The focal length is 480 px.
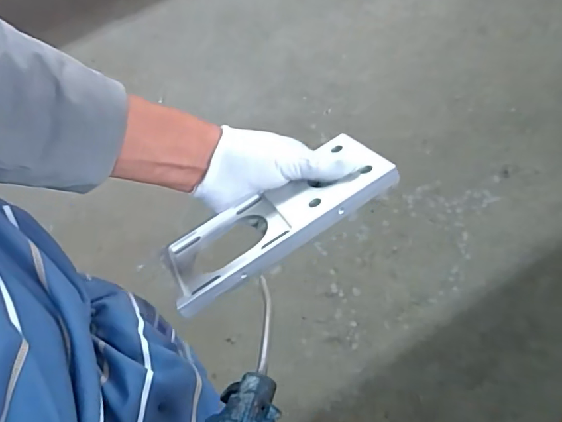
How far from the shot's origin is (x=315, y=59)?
4.076 feet

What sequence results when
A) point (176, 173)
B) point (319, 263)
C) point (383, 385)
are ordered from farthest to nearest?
point (319, 263) → point (383, 385) → point (176, 173)

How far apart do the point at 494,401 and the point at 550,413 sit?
0.10 m

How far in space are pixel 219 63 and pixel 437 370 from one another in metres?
0.91

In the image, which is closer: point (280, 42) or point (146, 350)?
point (146, 350)

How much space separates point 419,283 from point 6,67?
81.9cm

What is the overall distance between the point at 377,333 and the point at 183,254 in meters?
0.61

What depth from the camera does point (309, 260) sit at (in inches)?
39.32

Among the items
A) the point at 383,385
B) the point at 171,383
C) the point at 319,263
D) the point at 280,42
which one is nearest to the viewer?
the point at 171,383

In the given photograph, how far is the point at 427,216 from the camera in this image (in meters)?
1.01

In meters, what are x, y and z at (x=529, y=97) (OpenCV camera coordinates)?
(0.565, -0.259, 1.093)

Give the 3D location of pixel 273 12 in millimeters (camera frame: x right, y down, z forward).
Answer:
(-21, -538, 1310)

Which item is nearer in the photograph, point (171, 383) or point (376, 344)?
point (171, 383)

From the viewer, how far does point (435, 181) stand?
1047mm

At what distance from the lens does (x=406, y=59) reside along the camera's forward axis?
1.18 meters

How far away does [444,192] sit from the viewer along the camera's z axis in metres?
1.03

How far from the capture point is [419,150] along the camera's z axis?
3.547 ft

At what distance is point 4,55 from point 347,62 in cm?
101.3

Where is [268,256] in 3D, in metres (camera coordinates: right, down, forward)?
(-0.010, 0.035, 0.367)

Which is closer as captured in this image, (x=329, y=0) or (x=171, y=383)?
(x=171, y=383)

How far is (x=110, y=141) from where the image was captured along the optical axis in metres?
0.36

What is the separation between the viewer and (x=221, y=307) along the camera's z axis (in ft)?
3.26

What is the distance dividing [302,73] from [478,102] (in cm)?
43.0
